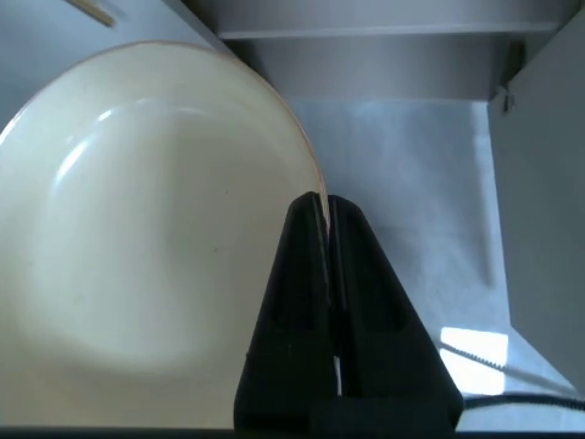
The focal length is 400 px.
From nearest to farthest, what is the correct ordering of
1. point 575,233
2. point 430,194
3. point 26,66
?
point 575,233 < point 26,66 < point 430,194

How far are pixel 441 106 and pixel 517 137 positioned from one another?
295mm

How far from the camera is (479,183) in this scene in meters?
0.829

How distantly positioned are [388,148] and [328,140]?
134 mm

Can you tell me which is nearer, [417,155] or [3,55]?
[3,55]

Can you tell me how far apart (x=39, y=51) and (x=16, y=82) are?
214 millimetres

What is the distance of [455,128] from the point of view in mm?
835

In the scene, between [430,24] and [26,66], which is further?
[26,66]

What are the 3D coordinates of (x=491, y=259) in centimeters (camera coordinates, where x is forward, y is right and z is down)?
(83.4, 42.0, 8.4)

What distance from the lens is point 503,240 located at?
68.5cm

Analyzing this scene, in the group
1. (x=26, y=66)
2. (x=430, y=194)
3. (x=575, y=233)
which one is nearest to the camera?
(x=575, y=233)

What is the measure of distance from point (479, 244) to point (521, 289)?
214 millimetres

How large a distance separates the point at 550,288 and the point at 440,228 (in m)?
0.344

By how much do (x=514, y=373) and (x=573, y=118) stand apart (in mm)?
642

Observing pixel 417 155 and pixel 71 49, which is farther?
pixel 417 155

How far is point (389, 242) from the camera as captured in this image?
34.73 inches

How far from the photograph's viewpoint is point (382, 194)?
880 millimetres

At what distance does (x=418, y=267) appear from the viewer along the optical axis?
872 mm

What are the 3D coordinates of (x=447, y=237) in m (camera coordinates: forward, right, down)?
(0.853, 0.334, 0.038)

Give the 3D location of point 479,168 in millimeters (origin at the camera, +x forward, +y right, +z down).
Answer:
(828, 391, -106)

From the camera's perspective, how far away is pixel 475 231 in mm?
838

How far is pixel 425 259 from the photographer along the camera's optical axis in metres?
0.867

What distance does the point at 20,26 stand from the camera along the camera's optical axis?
462 mm
